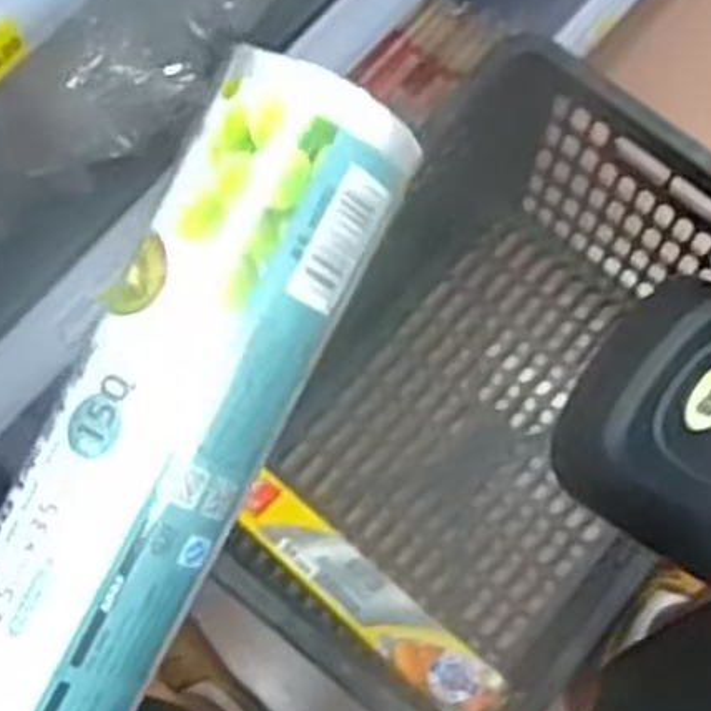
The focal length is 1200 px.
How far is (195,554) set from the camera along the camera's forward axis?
0.332 metres

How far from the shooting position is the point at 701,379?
28.4 cm

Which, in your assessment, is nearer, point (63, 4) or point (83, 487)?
point (83, 487)

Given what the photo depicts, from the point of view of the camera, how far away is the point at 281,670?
1.131 metres

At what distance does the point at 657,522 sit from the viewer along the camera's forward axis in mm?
286

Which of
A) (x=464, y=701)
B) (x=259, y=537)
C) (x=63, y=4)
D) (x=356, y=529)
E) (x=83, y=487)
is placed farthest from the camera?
(x=356, y=529)

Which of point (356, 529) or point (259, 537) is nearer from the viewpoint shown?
point (259, 537)

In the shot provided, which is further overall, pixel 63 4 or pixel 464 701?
pixel 464 701

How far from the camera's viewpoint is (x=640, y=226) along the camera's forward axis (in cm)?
106.7

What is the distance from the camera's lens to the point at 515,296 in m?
1.173

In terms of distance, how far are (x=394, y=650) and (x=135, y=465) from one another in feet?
2.006

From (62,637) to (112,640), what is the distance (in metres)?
0.013

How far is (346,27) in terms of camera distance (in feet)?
2.622

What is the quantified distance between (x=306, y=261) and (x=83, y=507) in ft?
0.294

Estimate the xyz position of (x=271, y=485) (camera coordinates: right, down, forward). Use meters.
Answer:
(-0.070, 0.110, 0.999)

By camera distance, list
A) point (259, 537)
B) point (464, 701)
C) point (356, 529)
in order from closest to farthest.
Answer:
point (464, 701) < point (259, 537) < point (356, 529)

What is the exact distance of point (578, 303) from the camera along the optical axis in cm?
117.3

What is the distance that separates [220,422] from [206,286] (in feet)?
0.121

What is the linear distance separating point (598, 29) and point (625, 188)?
16.6 cm

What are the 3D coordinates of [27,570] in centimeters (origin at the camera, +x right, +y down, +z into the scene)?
(-8.8, 5.8, 32.0)

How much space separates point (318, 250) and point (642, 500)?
0.111 metres

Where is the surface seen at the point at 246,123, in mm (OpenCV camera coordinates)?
(-29, -62, 330)

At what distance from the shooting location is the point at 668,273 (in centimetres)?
107.8
